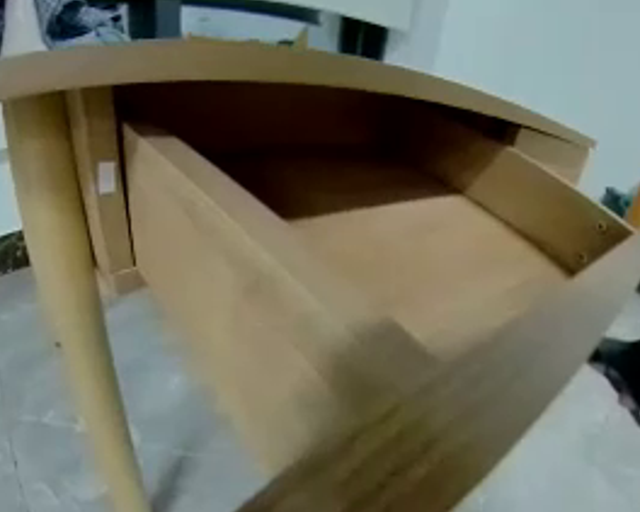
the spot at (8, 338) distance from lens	0.524 m
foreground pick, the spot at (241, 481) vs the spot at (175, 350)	the spot at (241, 481)
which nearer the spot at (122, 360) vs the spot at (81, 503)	the spot at (81, 503)
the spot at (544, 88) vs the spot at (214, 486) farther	the spot at (544, 88)
